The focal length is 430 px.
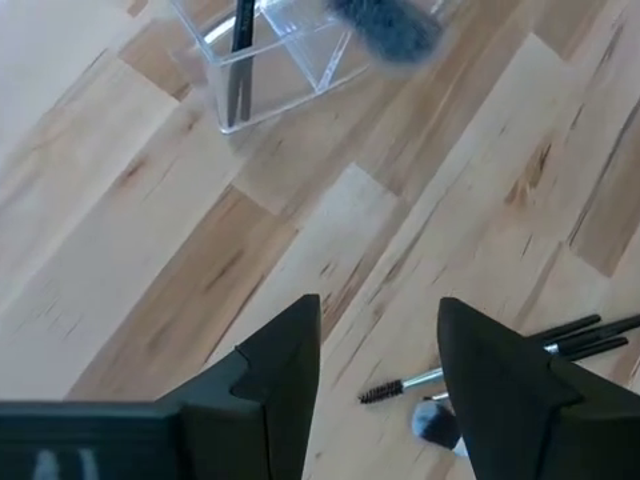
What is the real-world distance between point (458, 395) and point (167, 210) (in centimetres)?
17.4

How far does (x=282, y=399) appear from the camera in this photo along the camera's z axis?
2.52 inches

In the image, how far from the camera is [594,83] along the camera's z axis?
271 millimetres

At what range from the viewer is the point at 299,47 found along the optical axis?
0.24 m

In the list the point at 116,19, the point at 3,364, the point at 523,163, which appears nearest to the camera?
the point at 3,364

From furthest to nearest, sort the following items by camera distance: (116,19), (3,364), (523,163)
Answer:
(523,163) → (116,19) → (3,364)

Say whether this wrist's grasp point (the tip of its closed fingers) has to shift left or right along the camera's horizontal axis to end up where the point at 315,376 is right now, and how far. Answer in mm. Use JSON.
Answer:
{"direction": "left", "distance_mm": 18}

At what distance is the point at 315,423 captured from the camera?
0.22 metres

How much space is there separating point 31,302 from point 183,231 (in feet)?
0.24

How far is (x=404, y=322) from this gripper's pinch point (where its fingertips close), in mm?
132

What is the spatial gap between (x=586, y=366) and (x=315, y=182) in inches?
7.79

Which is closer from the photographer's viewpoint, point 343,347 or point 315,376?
point 315,376

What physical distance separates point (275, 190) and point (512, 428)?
180mm

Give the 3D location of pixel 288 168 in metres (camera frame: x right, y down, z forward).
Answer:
(-0.016, -0.038, 0.232)

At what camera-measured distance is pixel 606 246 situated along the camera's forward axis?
26.1 cm

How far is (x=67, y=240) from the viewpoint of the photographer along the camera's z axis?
0.21 meters

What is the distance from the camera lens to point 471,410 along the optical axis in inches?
3.29

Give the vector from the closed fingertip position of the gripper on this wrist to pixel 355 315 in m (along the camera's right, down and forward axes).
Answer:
(0.002, 0.020, 0.122)

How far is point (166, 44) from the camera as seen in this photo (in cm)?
22.7

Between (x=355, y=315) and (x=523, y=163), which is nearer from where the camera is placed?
(x=355, y=315)

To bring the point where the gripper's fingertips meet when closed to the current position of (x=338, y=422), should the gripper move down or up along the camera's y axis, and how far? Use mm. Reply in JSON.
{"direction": "down", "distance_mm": 75}

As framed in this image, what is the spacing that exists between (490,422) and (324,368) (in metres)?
0.16

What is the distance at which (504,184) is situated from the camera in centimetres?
25.3

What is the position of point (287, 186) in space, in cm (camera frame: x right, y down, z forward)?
(-1.7, -2.9, 23.1)

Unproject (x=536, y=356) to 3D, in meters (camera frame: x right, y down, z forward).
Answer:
(0.037, 0.020, 0.071)

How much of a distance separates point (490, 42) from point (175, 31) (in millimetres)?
183
